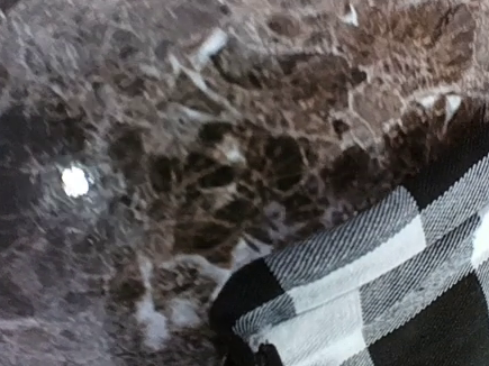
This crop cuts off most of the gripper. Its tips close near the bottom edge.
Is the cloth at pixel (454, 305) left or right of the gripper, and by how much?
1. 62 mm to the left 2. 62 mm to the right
2.
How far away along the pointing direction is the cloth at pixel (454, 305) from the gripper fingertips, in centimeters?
1.1 cm
